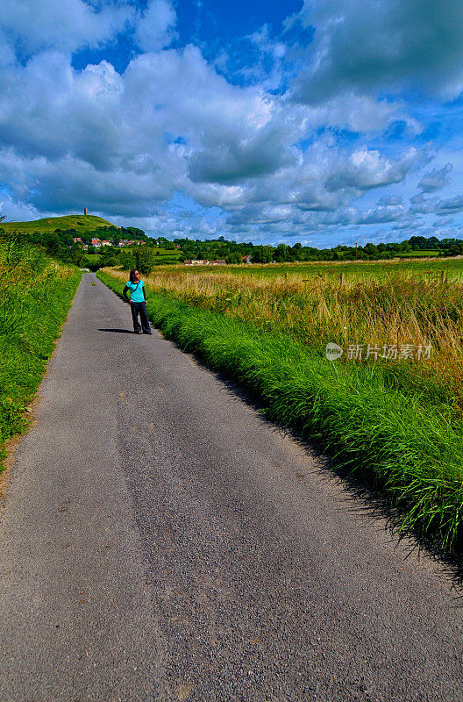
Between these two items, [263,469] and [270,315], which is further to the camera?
[270,315]

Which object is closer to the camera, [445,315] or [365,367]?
[365,367]

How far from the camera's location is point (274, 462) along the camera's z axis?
3922 mm

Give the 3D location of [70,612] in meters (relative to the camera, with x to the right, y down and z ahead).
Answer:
(-1.01, 1.64, 2.21)

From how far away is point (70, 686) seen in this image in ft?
5.97

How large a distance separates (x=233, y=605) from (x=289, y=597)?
0.37 meters

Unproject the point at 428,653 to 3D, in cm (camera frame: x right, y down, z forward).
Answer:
(108, 165, 193)

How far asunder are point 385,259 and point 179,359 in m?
65.4

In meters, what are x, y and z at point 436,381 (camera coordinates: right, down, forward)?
(2.63, 0.39, 4.53)

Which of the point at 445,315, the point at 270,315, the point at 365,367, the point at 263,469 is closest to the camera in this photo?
the point at 263,469

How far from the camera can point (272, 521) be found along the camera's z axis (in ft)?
9.82

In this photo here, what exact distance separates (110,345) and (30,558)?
25.5ft

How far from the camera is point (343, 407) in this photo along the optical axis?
420cm

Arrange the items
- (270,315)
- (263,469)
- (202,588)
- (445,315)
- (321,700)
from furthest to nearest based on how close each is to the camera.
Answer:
1. (270,315)
2. (445,315)
3. (263,469)
4. (202,588)
5. (321,700)

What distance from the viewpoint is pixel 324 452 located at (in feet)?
13.2

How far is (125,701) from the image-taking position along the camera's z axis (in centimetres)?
176

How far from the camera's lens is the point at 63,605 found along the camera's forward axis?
2.26 metres

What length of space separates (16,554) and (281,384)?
11.8 feet

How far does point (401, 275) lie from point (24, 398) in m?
10.3

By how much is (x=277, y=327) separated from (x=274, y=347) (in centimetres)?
166

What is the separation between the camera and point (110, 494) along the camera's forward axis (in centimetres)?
338

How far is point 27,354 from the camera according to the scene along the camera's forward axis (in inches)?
294

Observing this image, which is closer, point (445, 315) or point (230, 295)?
point (445, 315)
